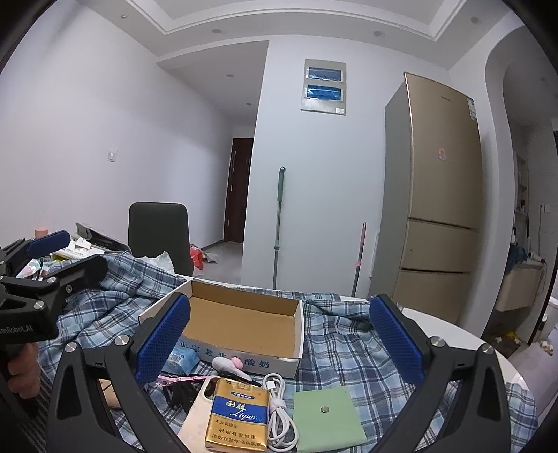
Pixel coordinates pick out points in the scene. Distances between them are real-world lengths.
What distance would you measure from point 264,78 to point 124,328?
1.76 metres

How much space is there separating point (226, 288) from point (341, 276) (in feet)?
3.91

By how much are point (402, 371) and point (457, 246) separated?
3.884ft

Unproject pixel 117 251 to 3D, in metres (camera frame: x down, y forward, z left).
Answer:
(0.057, 0.519, 0.490)

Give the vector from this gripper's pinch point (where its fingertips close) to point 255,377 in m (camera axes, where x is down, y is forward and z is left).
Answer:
(0.156, 0.107, 0.030)

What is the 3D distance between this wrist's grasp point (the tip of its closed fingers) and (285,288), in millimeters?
1441

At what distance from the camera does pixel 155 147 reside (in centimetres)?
196.4

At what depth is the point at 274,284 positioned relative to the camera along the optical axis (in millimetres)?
1507

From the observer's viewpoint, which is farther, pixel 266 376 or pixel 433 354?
pixel 266 376

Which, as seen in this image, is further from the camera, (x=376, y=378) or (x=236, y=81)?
(x=236, y=81)

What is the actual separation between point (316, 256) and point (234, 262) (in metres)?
1.95

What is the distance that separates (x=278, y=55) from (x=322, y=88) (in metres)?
0.51

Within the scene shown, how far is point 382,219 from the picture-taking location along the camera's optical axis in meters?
1.34

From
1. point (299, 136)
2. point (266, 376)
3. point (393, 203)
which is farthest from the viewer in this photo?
point (299, 136)

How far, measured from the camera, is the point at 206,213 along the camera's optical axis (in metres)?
3.52

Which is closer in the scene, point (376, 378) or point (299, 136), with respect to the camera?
point (376, 378)

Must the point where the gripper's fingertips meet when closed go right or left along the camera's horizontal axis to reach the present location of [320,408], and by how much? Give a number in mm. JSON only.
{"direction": "right", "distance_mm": 47}

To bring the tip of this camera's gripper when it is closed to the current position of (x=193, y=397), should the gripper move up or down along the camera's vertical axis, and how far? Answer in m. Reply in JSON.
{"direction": "down", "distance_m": 0.143}

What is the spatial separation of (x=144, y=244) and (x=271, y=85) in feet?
4.65

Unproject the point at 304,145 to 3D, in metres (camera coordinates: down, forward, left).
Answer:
(-0.604, 1.397, -0.186)

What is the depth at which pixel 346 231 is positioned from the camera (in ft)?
4.66

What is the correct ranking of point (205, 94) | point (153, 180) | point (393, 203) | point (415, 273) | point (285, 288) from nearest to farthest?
point (415, 273), point (393, 203), point (285, 288), point (153, 180), point (205, 94)

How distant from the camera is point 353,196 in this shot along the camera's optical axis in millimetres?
1386

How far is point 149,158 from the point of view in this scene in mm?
1916

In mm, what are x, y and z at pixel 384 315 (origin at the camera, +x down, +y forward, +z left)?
(40, 90, -52)

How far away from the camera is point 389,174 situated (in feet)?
4.02

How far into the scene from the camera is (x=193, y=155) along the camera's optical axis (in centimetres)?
280.0
